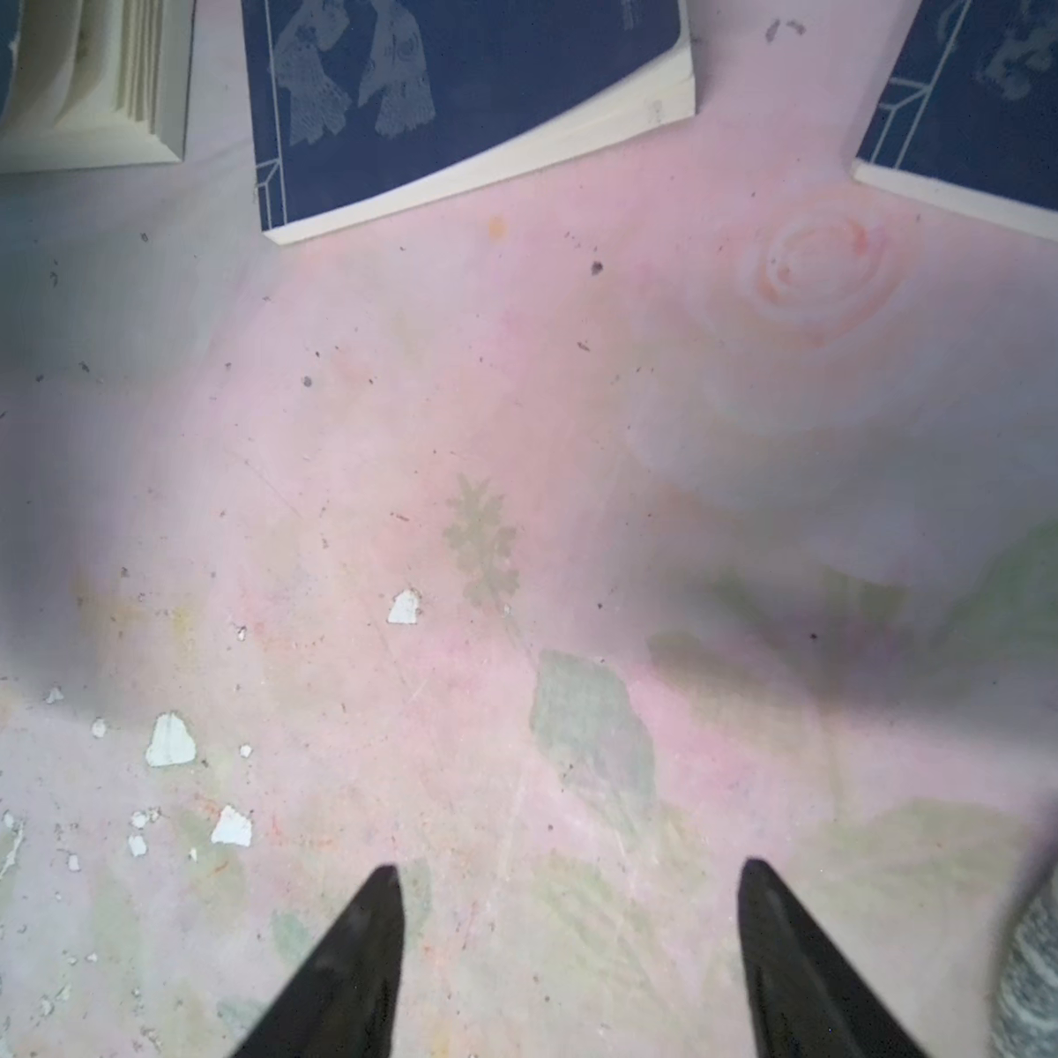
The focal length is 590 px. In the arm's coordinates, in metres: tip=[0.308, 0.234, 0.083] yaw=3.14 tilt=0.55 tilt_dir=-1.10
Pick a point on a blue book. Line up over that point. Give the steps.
Blue book: pixel (21, 85)
Going straight down, the gripper lands at: (636, 745)
Error right in the image ≈ -0.197 m
Error up in the image ≈ 0.191 m
Image right, in the arm's axes = (cos(yaw), sin(yaw)) = (cos(3.14), sin(3.14)) = (-1.000, 0.002)
Image up, in the arm's axes = (-sin(yaw), cos(yaw)) = (-0.002, -1.000)
Move = error right * image right + error up * image up = -0.197 * (-1.000, 0.002) + 0.191 * (-0.002, -1.000) = (0.197, -0.191) m
Goal = tip + move = (0.308, 0.234) + (0.197, -0.191) = (0.505, 0.043) m
Length of the move = sqrt(0.197^2 + (-0.191)^2) = 0.274 m
Lined up before the move (within 0.02 m)? 0.274 >= 0.02, so no
